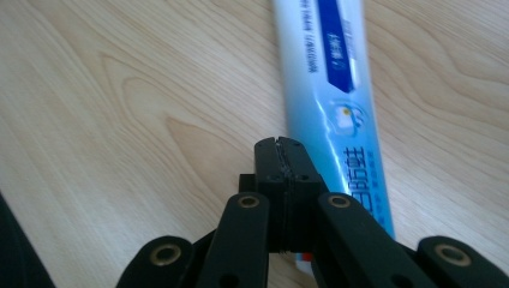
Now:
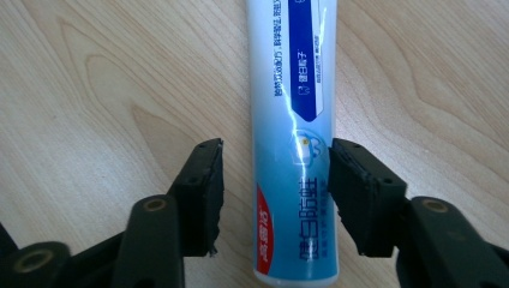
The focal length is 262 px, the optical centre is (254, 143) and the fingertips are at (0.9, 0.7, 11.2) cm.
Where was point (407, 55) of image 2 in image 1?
[437, 36]
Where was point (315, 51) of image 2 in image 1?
[347, 32]
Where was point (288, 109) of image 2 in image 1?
[326, 83]
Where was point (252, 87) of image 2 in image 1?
[285, 70]
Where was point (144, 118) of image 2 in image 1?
[179, 128]
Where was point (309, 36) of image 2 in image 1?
[339, 20]
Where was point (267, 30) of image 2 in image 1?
[295, 18]
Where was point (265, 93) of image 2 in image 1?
[300, 71]
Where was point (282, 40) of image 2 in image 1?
[312, 25]
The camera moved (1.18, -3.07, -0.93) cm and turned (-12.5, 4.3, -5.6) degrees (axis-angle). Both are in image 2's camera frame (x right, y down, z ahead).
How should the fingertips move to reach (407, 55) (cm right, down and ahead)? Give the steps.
Same point in image 1: (437, 36)
Lens distortion: small
Corrected for the turn = (437, 36) rotated by (12.5, -4.3, 5.6) degrees = (440, -11)
Parallax in y = -11 - 55 = -66 px
Pixels from centre = -11 - 143 = -154 px
Depth = (focal length · move down - pixels from centre · move ahead) / parallax = (262 · (-3.07) - (-154) · (-0.93)) / (-66) = (-804.34 - 143.22) / (-66) = -947.56 / (-66) = 14.4 cm
Right of the camera ≈ 8.6 cm
Down from the camera ≈ -4.9 cm
Offset = (right, down, depth) - fingertips = (8.6, -4.9, 14.4) - (0.9, 0.7, 11.2) = (7.7, -5.6, 3.2) cm
Would closing now pinch that exact spot? no
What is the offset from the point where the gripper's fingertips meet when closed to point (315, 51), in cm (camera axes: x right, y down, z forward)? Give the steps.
Same point in image 1: (347, 32)
Lens distortion: small
Corrected for the turn = (347, 32) rotated by (12.5, -4.3, 5.6) degrees = (349, -29)
Parallax in y = -29 - 51 = -80 px
Pixels from centre = -29 - 143 = -172 px
Depth = (focal length · move down - pixels from centre · move ahead) / parallax = (262 · (-3.07) - (-172) · (-0.93)) / (-80) = (-804.34 - 159.96) / (-80) = -964.3 / (-80) = 12.1 cm
Right of the camera = (x - centre x) · depth / focal length = (315 - 254) · 12.1 / 262 = 2.8 cm
Down from the camera = (y - centre y) · depth / focal length = (51 - 143) · 12.1 / 262 = -4.2 cm
Offset = (right, down, depth) - fingertips = (2.8, -4.2, 12.1) - (0.9, 0.7, 11.2) = (1.9, -4.9, 0.9) cm
Would closing now pinch that exact spot? no
